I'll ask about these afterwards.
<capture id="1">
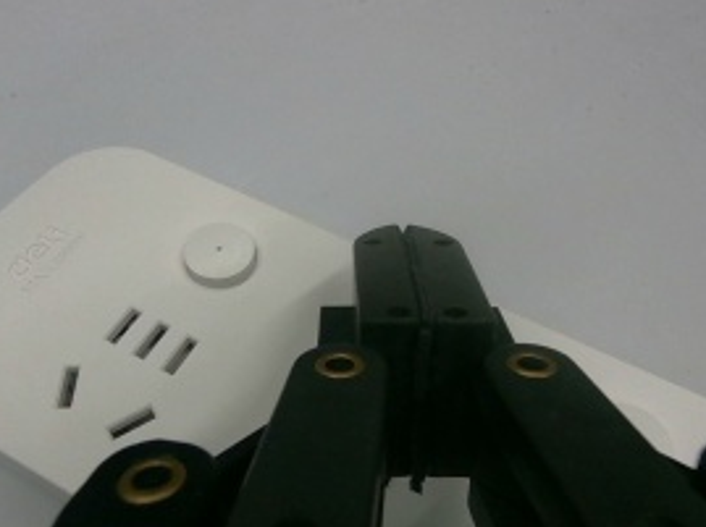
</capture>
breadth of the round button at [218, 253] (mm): 14
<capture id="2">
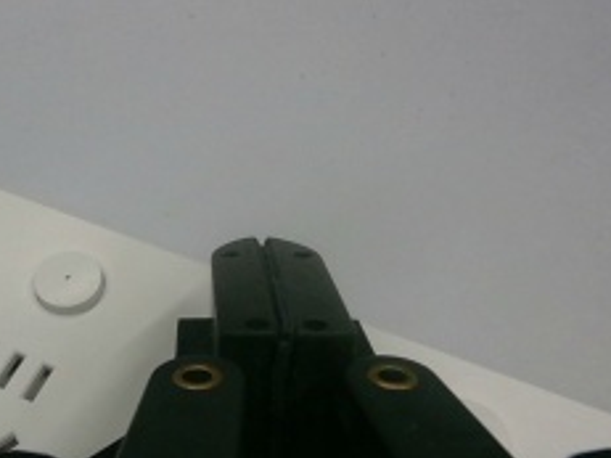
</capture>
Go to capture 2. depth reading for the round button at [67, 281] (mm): 120
